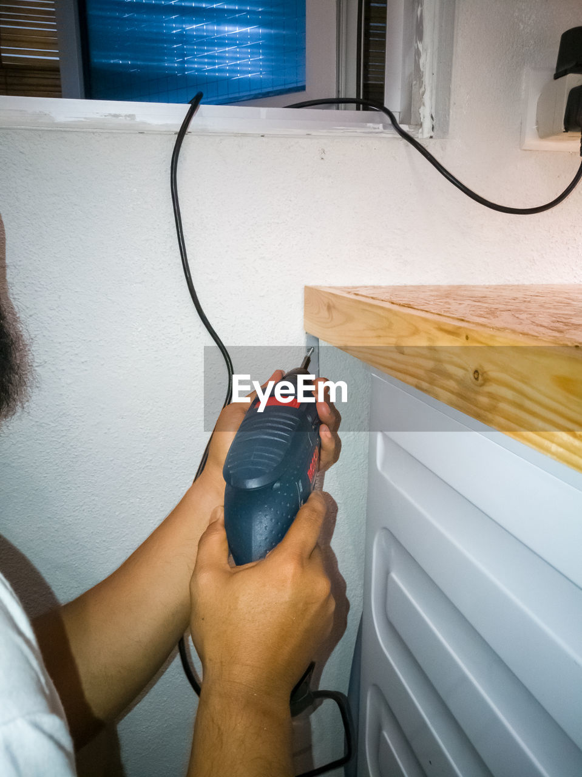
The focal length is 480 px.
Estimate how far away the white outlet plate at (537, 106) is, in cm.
65.1
